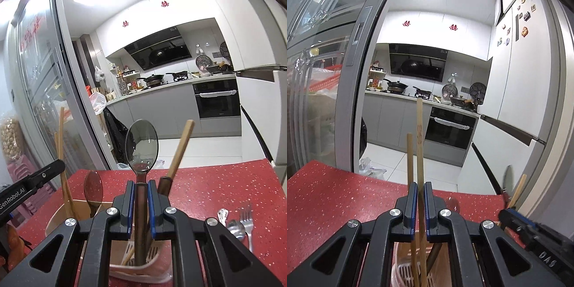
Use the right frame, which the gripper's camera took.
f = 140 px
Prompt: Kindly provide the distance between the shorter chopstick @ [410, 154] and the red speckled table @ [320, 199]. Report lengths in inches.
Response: Approximately 12.0 inches

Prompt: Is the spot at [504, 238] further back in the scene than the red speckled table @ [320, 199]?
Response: No

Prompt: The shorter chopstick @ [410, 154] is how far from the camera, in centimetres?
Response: Approximately 13.9 centimetres

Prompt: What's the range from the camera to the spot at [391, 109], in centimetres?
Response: Approximately 176.9 centimetres

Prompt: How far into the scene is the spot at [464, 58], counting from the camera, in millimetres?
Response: Approximately 1732 millimetres

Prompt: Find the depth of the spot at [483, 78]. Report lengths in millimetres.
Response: Approximately 1988 millimetres

